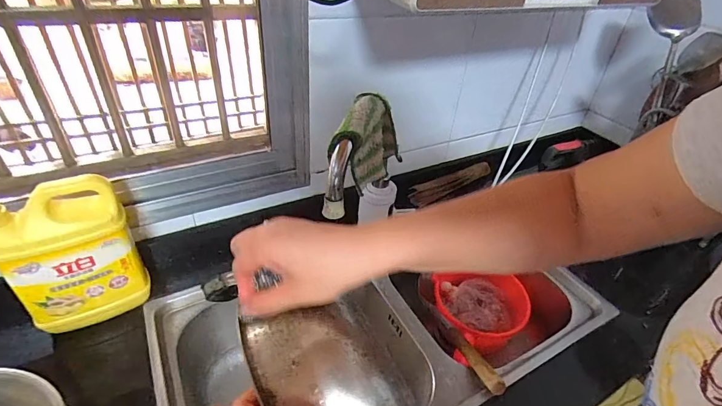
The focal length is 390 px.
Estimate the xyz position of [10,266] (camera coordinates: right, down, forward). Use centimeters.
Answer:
(-42.9, 7.8, 50.2)

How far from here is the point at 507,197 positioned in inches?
13.61

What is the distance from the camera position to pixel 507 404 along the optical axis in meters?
0.561

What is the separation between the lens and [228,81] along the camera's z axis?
2.121 metres

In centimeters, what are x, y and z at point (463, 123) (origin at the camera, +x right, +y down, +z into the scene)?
(25.9, -19.9, 95.3)

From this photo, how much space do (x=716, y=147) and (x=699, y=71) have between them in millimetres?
800

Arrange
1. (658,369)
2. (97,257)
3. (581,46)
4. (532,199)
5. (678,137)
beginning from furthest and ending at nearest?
(581,46) > (97,257) > (532,199) > (678,137) > (658,369)

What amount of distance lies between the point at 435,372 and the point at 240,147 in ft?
2.059

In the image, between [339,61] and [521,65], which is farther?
[521,65]

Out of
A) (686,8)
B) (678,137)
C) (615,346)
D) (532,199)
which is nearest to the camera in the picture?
(678,137)

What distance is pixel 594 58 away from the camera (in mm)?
1032

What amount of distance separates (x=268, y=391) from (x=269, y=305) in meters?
0.064

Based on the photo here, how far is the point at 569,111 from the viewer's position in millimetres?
1123

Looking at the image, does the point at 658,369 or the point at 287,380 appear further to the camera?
the point at 287,380

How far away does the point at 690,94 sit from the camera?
2.737 ft

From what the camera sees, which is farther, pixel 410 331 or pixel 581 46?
pixel 581 46

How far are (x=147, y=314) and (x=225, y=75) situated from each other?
1.734m

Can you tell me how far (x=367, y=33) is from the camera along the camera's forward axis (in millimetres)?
683

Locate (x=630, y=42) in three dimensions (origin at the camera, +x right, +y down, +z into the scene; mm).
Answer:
(721, -428, 988)

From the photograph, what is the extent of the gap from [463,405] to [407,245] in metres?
0.378

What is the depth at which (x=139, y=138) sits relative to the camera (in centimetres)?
210.3

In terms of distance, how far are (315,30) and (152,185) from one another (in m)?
0.378

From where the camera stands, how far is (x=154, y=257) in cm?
70.4
